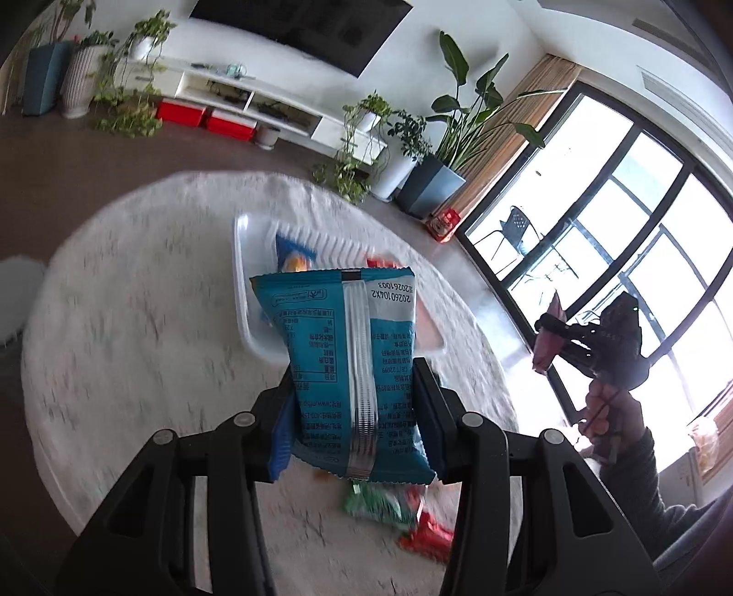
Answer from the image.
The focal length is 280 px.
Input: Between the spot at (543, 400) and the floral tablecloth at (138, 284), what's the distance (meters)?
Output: ~2.258 meters.
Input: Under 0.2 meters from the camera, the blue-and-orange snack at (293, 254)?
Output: No.
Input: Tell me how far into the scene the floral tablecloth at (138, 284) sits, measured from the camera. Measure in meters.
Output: ~0.220 meters.
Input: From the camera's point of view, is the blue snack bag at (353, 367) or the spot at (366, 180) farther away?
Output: The spot at (366, 180).
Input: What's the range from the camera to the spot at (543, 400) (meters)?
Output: ~1.638 meters.
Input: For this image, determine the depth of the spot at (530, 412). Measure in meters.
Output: ~1.437 meters.
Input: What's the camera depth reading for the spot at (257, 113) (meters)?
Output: ~1.530 meters.
